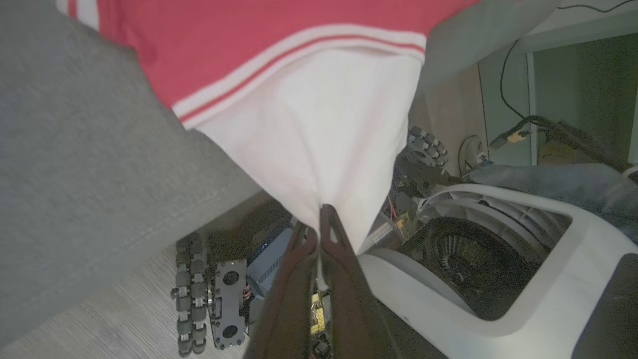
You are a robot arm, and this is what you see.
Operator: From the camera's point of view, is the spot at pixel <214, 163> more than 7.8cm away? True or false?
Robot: True
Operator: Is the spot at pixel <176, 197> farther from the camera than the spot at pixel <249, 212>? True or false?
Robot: False
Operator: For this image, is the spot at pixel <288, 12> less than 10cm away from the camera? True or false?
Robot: False
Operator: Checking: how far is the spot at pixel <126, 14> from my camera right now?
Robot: 12.1cm
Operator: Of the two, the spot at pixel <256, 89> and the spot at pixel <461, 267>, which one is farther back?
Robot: The spot at pixel <461, 267>
